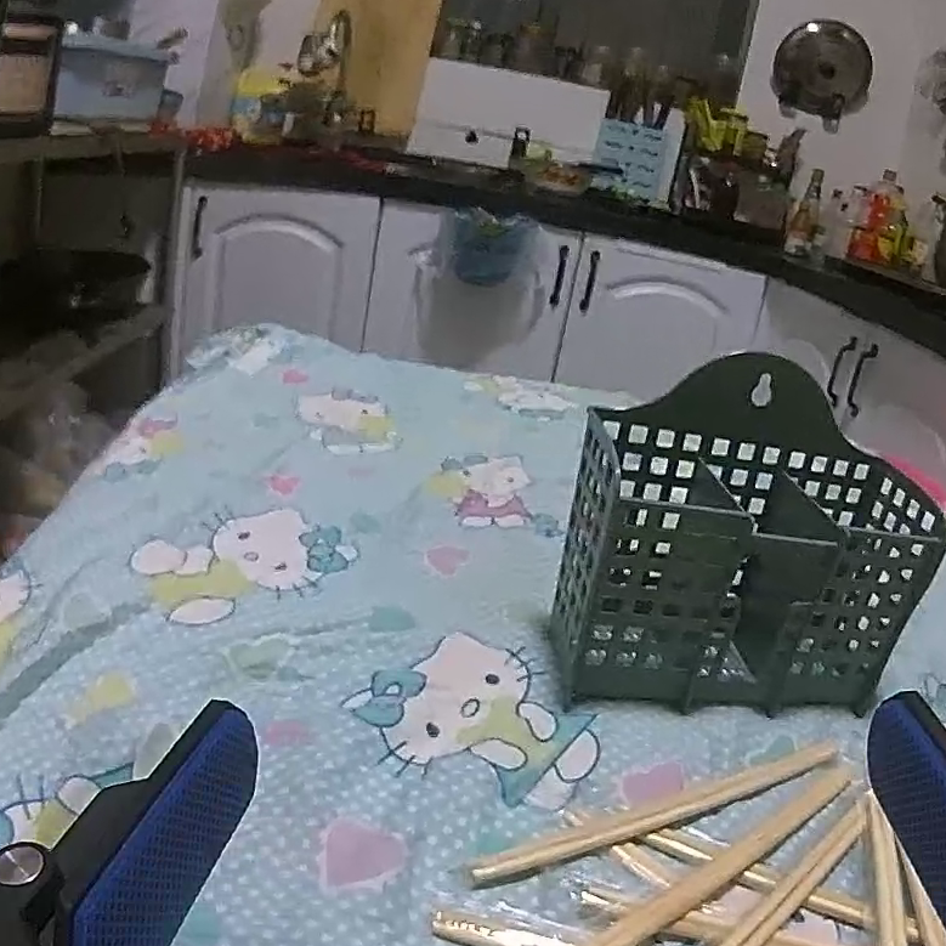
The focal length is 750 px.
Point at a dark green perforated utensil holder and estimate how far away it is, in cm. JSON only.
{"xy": [745, 560], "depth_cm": 32.2}
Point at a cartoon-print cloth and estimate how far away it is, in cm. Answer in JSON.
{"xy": [319, 538], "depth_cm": 42.5}
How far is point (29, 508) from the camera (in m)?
0.972
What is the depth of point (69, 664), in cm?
27.7
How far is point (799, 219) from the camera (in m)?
1.853
